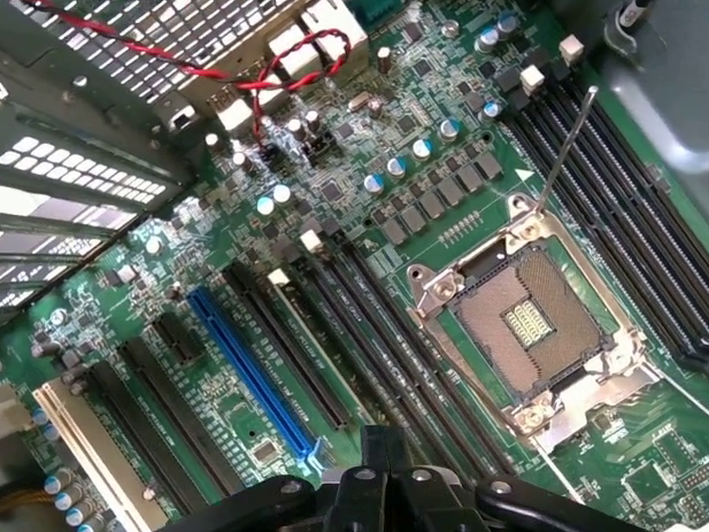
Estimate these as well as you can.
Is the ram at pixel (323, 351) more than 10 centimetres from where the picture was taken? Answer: yep
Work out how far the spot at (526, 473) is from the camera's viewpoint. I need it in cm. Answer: 20.6 centimetres
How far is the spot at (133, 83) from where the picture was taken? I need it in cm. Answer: 15.8 centimetres
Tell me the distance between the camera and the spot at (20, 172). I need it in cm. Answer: 12.8 centimetres
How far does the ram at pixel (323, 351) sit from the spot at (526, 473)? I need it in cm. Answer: 11.0 centimetres
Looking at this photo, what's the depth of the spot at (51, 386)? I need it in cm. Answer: 20.0 centimetres
